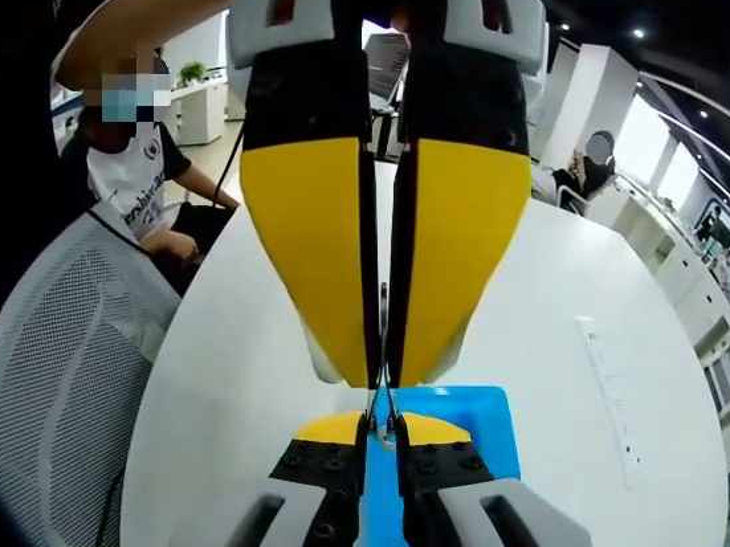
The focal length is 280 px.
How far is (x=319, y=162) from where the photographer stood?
0.140 feet

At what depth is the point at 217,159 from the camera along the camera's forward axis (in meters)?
2.294

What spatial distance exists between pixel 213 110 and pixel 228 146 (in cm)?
57.5

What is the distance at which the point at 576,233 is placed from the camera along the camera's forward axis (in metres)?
0.599

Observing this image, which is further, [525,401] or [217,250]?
[217,250]

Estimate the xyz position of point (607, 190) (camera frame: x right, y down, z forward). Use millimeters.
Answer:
(2550, -949, 2058)

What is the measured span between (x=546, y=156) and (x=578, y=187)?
2.484 meters

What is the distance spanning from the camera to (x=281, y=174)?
0.043m

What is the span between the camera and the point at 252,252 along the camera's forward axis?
1.211 ft

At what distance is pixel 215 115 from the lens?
2563 millimetres

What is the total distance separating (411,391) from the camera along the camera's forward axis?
8.03 inches

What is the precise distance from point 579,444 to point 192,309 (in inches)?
19.21

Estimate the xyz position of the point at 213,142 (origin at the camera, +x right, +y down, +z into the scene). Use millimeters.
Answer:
(-1767, -1529, 2659)

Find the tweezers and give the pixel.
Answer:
(380, 399)

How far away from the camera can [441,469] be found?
6.3 centimetres

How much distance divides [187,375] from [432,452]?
0.851ft

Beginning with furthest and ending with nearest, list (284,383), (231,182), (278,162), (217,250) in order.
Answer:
(231,182), (217,250), (284,383), (278,162)

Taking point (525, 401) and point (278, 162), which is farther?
point (525, 401)
